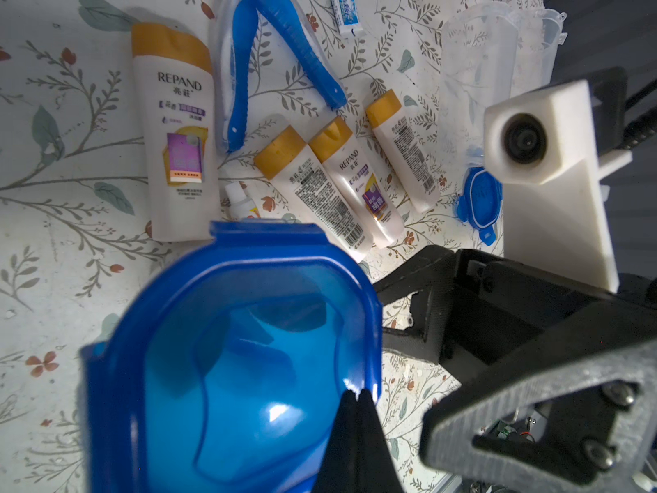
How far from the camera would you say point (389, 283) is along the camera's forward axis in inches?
4.99

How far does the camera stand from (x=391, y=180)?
29.3 cm

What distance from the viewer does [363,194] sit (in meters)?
0.244

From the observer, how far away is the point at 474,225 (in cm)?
36.9

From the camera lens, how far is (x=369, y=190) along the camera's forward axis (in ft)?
0.809

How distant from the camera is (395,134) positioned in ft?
0.866

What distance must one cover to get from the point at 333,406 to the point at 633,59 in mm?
698

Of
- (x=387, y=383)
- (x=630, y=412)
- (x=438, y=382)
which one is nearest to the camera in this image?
(x=630, y=412)

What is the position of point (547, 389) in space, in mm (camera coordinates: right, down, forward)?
(57, 35, 66)

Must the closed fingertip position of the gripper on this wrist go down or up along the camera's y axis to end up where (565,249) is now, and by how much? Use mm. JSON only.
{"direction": "up", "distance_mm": 49}

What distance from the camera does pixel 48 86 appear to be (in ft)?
0.538

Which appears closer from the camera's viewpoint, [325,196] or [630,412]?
[630,412]

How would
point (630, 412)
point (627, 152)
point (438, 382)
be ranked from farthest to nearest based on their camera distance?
point (438, 382)
point (627, 152)
point (630, 412)

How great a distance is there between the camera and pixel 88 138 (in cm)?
17.3

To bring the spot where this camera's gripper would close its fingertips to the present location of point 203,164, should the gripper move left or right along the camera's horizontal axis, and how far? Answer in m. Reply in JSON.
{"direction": "left", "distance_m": 0.086}

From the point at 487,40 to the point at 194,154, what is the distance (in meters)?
0.304

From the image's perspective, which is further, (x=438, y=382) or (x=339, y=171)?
(x=438, y=382)

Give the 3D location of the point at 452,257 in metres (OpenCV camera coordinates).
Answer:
(0.063, 0.005, 0.133)

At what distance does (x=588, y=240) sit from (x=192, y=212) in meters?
0.198

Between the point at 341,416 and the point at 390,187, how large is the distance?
0.246 metres

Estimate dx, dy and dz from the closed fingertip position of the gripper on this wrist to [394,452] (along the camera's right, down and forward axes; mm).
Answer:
(68, 172, 217)

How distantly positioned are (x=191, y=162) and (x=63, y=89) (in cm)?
7.2

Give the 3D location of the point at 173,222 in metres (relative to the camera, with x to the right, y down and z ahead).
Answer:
(-0.091, -0.013, 0.175)

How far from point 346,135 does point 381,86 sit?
0.091 m

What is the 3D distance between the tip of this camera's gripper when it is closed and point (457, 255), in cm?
8.7

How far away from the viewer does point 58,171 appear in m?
0.167
